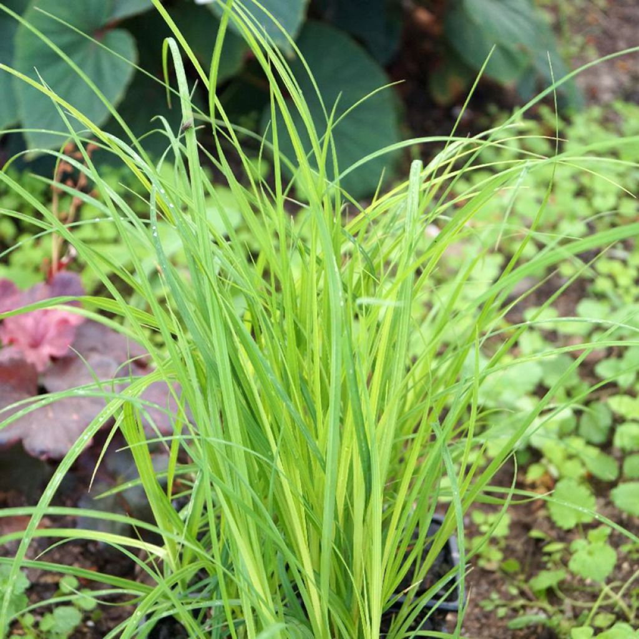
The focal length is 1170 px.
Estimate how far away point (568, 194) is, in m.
1.086
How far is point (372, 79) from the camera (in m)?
1.131
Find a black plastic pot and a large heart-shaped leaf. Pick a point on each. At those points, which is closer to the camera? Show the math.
Black plastic pot: pixel (432, 576), depth ≈ 67.2 cm
Large heart-shaped leaf: pixel (346, 90), depth ≈ 113.4 cm
Comparison: 67.2 < 113.4
Closer: black plastic pot
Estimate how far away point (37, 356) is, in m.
0.755
